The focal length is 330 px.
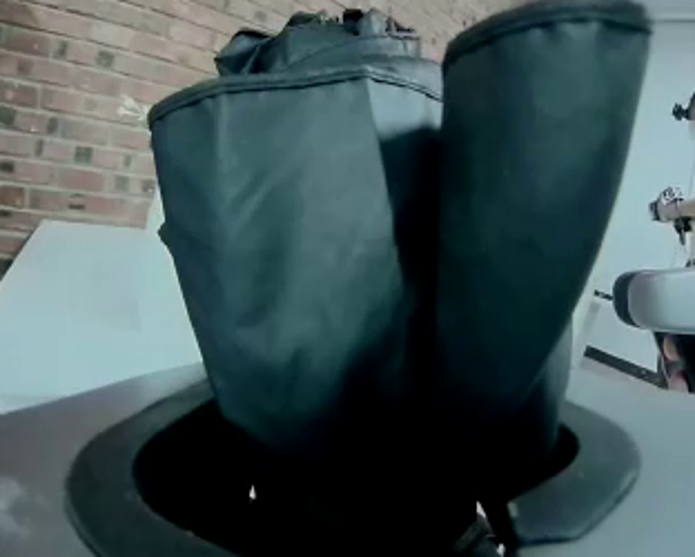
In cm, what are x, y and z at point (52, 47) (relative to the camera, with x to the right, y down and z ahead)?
(-66.9, -46.3, 48.7)

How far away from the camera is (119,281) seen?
1.715ft

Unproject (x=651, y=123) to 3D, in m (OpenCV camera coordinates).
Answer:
(2.239, -0.985, 1.776)

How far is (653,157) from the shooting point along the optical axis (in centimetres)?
180.8

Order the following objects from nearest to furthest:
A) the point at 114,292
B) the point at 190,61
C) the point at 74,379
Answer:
1. the point at 74,379
2. the point at 114,292
3. the point at 190,61

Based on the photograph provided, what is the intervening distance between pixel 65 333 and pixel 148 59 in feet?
2.165

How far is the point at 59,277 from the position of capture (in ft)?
1.511

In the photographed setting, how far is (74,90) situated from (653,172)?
10.144 feet

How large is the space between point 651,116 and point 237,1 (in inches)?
110.01

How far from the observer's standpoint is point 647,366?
2122mm

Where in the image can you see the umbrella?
(297, 246)

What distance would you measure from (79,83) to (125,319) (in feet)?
1.918

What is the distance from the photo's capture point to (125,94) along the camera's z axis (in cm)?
63.5

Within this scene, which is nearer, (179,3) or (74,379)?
(74,379)

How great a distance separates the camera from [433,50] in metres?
1.151

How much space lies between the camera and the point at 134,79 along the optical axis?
630 millimetres

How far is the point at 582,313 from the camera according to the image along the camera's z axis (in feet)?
5.338

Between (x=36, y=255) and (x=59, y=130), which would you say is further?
(x=59, y=130)
